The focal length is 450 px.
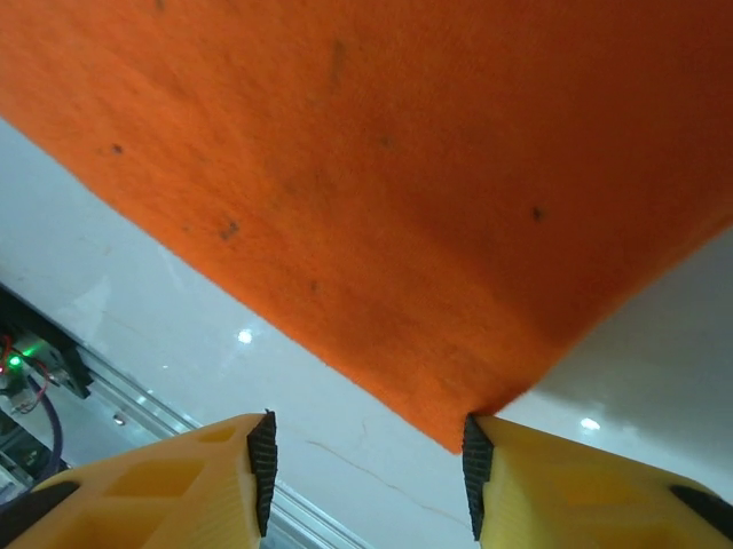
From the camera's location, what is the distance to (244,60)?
0.247ft

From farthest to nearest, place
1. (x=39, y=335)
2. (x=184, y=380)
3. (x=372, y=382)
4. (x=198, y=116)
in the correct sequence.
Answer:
(x=39, y=335)
(x=184, y=380)
(x=372, y=382)
(x=198, y=116)

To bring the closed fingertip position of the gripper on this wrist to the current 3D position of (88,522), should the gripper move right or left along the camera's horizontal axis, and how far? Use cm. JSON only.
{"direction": "left", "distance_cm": 3.7}

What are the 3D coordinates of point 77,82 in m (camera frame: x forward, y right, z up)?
(0.099, -0.064, 0.043)

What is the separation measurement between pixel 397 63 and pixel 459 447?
8.7 cm

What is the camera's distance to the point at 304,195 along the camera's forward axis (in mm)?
87

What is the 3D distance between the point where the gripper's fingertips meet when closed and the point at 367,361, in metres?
0.018

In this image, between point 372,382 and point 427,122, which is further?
point 372,382

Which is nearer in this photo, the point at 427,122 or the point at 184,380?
the point at 427,122

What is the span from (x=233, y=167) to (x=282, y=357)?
0.072 metres

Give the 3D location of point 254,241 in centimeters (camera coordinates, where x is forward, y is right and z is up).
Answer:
(10.1, -2.5, 0.7)

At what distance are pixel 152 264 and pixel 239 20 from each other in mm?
104

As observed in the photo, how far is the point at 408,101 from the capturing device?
2.62 inches

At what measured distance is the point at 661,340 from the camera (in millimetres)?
72

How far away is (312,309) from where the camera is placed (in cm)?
10.6

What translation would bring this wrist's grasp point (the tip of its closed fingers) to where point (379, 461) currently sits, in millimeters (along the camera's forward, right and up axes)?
(58, 4, -30)

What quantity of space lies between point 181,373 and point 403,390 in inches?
5.31

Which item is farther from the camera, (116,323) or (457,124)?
(116,323)

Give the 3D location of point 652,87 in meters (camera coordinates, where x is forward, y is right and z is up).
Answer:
(0.052, 0.034, 0.022)

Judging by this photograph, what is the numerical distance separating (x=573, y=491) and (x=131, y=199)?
0.115m

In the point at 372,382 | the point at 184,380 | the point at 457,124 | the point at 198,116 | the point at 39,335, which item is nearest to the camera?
the point at 457,124

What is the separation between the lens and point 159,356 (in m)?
0.205

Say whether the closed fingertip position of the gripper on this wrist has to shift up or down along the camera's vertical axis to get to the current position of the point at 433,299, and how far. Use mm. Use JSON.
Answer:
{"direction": "up", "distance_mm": 29}

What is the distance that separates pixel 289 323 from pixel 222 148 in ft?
0.147

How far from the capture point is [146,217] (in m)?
0.115

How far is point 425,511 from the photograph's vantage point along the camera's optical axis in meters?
0.157

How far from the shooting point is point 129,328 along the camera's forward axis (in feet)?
0.672
